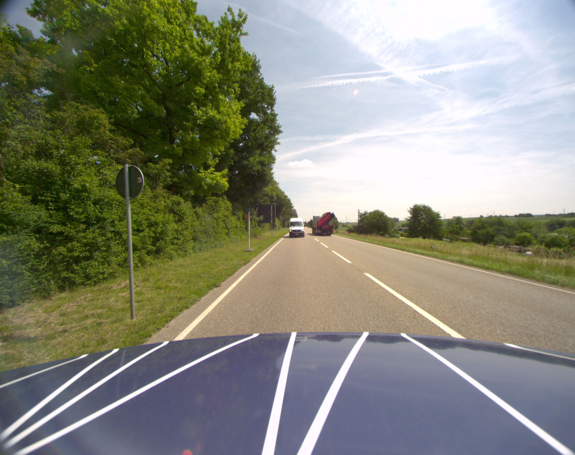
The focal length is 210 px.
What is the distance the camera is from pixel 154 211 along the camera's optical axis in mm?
8585

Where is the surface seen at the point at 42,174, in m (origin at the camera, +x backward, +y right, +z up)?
(-4.63, -5.11, 1.12)

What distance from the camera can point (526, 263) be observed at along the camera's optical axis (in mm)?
8252

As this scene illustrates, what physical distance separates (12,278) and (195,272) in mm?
4097

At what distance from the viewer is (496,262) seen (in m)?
9.44

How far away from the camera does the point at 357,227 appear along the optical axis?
77.0 meters

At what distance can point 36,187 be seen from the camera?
16.5 ft

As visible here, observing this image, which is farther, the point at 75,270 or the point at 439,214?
the point at 439,214

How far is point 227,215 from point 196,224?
5.96 meters

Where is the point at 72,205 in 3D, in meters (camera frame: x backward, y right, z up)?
(-5.37, -5.22, 0.53)

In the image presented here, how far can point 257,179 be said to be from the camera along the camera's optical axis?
25448mm

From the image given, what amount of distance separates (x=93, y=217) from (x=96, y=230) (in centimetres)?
60

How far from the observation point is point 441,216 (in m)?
73.0

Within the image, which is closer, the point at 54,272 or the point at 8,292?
the point at 8,292

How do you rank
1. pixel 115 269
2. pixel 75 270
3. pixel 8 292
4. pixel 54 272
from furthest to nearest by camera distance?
1. pixel 115 269
2. pixel 75 270
3. pixel 54 272
4. pixel 8 292

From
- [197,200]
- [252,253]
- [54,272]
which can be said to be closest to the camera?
[54,272]

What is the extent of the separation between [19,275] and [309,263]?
7.72 m

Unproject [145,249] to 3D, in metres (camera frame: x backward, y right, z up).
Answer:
(-7.70, -5.00, -0.78)

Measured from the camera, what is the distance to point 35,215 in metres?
4.38

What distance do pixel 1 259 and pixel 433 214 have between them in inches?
3547

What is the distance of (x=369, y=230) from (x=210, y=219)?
67.6m

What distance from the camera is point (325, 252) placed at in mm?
12799

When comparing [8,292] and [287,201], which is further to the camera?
[287,201]
